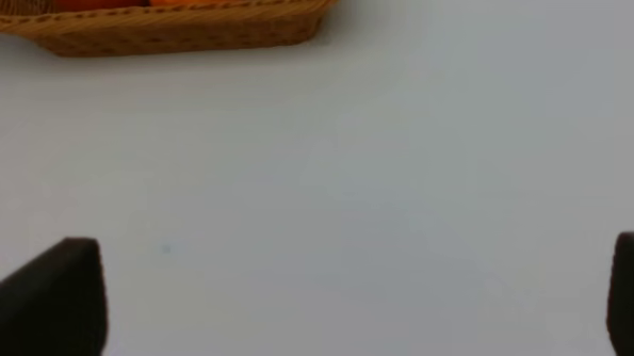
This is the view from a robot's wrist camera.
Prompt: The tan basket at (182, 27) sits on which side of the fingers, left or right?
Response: Left.

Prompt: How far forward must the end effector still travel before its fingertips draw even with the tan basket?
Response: 14.9 in.

